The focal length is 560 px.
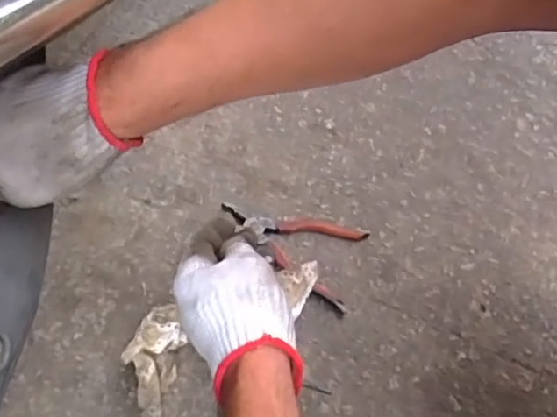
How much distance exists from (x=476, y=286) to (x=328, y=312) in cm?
19.8

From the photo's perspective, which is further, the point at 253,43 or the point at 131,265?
the point at 131,265

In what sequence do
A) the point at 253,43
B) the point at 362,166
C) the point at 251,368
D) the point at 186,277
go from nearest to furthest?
1. the point at 253,43
2. the point at 251,368
3. the point at 186,277
4. the point at 362,166

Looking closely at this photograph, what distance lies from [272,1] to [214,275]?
0.184m

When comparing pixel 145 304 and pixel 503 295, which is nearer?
pixel 145 304

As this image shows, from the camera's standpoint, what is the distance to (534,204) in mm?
812

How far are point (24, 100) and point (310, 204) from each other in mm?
475

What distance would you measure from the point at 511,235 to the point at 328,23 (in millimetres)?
581

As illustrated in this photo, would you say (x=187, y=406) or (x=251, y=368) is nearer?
(x=251, y=368)

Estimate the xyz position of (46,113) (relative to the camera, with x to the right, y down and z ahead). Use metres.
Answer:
(-0.129, -0.053, 0.304)

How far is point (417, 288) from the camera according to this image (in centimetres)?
70.4

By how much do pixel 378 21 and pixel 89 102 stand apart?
163 mm

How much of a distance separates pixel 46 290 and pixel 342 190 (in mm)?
392

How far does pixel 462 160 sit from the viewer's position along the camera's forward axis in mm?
835

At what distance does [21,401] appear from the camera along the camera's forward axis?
0.569 metres

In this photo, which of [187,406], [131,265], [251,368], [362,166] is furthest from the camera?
[362,166]

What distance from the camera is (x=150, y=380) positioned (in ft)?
1.838

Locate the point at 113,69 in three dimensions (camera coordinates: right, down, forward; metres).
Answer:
(-0.091, -0.076, 0.299)

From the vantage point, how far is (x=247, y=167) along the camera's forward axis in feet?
2.510

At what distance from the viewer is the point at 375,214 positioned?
2.470 feet

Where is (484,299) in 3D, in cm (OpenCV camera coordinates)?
(25.2, 11.0, 70.5)

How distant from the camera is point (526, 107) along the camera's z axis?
3.080ft

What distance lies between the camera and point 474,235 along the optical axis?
2.502 feet
